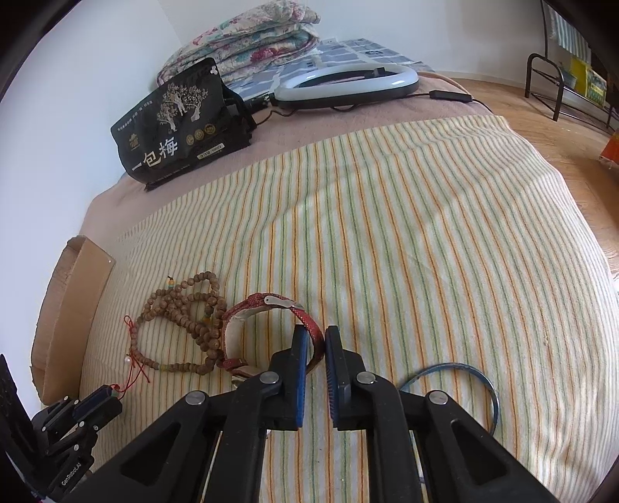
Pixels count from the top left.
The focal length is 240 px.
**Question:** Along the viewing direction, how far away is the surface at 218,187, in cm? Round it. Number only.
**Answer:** 25

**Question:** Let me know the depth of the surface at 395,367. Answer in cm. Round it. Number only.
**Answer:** 12

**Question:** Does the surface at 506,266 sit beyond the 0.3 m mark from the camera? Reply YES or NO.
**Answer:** NO.

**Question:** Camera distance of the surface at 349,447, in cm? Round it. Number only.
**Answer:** 10

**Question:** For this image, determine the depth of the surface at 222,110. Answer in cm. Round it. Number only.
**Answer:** 25

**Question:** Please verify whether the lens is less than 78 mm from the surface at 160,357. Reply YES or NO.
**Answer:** NO.

